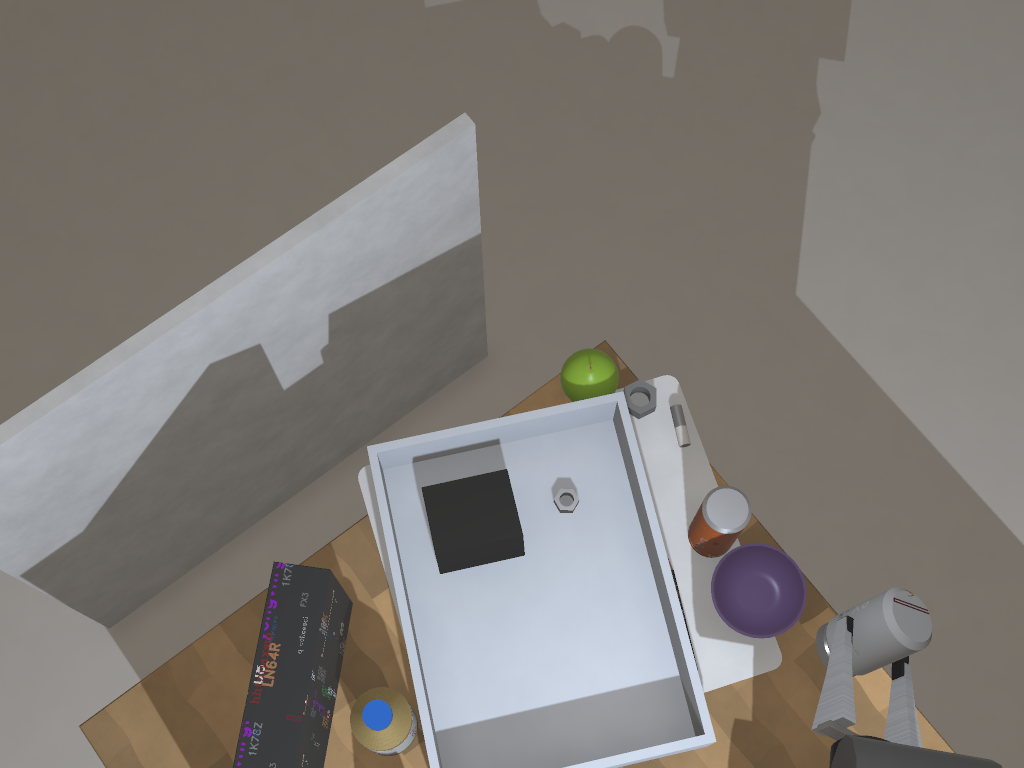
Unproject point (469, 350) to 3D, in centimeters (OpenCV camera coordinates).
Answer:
(-7.1, -5.6, 225.0)

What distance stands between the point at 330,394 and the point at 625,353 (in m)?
0.588

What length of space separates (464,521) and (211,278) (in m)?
1.069

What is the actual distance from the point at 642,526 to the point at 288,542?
865 mm

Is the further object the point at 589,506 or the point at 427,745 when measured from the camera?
the point at 589,506

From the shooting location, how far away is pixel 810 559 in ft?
7.289

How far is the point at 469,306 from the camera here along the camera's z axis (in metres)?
2.078

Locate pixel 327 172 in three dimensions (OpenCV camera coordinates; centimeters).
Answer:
(-33.8, -38.7, 245.7)

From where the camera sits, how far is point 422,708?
1428mm

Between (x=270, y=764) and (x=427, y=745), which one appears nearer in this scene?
(x=270, y=764)

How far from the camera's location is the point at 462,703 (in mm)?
1500

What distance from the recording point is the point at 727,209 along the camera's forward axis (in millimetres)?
2431

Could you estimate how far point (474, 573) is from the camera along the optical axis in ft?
5.078

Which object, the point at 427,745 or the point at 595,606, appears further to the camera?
the point at 595,606

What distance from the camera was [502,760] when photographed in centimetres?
148.0

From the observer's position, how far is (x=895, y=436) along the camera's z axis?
7.515 ft

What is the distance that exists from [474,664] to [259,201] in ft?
3.947
